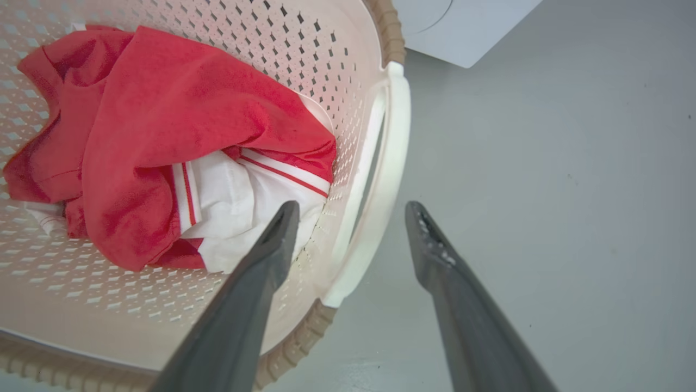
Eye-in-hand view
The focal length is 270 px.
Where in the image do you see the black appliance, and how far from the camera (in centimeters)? I don't see the black appliance anywhere in the frame.
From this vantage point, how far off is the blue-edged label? I can't find the blue-edged label in this picture.
